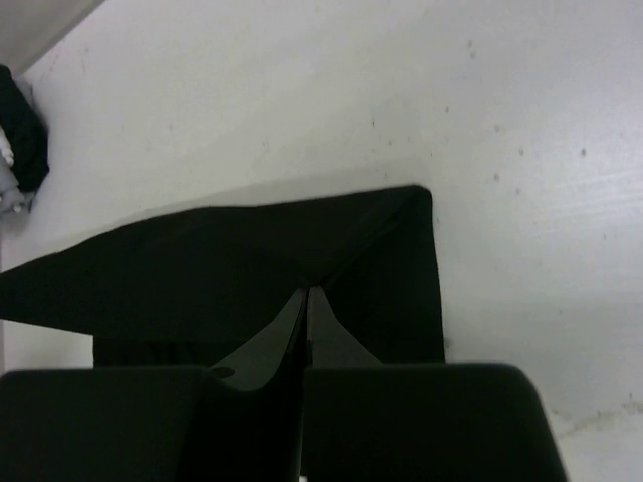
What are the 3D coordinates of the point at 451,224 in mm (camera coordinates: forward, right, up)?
(251, 81, 13)

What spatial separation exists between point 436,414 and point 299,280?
0.259 meters

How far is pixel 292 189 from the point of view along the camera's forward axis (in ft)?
1.050

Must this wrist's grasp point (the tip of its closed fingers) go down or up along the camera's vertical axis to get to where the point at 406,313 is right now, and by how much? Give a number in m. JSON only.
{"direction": "down", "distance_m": 0.026}

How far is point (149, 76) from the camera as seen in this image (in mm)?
433

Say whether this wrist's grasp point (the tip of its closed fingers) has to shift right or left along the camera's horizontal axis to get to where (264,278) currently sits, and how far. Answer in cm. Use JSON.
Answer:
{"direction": "left", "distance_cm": 4.0}

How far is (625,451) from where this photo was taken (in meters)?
0.201

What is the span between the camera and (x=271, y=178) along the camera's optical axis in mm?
333

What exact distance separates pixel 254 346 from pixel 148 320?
28.9cm

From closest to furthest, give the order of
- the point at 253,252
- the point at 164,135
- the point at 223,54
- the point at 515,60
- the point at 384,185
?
the point at 515,60
the point at 384,185
the point at 253,252
the point at 223,54
the point at 164,135

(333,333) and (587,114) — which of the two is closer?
(333,333)

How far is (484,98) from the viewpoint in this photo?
0.791 ft

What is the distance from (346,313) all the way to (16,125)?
558 mm

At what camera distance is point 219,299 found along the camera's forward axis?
0.320m

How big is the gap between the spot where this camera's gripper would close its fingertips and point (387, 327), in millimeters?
130

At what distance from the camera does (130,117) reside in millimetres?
451

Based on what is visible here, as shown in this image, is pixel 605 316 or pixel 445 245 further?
pixel 445 245

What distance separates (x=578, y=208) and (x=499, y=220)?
0.040 m

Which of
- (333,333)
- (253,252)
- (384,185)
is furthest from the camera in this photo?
(253,252)

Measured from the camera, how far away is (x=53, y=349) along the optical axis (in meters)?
0.541

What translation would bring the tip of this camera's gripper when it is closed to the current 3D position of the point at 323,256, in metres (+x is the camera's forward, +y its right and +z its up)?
(0.136, 0.005, 0.011)

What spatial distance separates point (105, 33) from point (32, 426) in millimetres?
587

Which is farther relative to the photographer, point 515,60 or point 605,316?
point 515,60

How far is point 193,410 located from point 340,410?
0.012 meters

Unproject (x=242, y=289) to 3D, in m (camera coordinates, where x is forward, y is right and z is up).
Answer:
(0.312, -0.064, -0.036)

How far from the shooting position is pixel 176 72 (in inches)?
16.01

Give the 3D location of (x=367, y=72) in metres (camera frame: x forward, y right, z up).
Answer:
(0.286, 0.032, 0.125)
